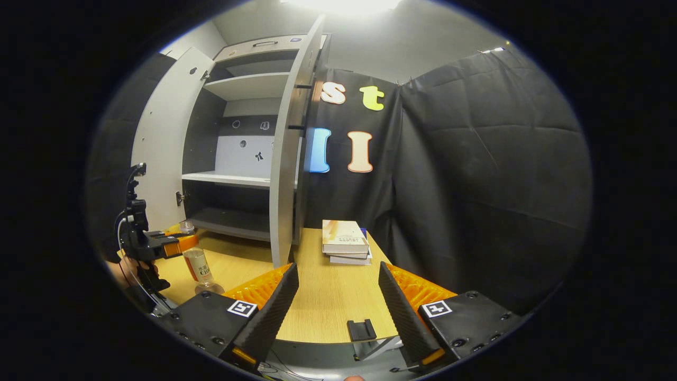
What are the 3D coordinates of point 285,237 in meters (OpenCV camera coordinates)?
(-0.126, 0.114, 0.374)

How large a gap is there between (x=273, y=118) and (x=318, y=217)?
687 millimetres

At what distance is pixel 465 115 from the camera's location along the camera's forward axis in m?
0.57

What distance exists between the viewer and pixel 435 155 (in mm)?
802

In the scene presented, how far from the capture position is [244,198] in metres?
0.76

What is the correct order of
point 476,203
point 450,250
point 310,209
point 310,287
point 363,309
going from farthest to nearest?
point 310,209 > point 450,250 > point 476,203 > point 310,287 > point 363,309

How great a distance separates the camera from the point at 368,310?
0.37 metres

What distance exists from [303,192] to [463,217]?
74.2 cm

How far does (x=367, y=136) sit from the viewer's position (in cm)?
104.0

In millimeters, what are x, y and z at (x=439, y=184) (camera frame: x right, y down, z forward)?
(533, -62, 784)

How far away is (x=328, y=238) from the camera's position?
63.7 centimetres

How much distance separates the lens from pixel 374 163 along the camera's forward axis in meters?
1.07

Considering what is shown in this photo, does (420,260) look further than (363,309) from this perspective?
Yes

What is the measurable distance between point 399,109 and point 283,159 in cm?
116.7

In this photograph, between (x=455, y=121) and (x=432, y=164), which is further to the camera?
(x=432, y=164)

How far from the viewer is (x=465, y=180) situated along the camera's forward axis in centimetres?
63.4

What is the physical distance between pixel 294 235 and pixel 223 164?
58.3cm

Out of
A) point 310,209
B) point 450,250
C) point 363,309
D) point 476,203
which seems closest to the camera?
point 363,309

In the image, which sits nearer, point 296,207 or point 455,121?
point 296,207

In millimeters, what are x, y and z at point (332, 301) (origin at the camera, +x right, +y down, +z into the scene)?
(-20, 359, 405)

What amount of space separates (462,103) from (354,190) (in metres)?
0.89

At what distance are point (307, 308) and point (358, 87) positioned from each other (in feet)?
4.75

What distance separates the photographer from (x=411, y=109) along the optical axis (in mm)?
948
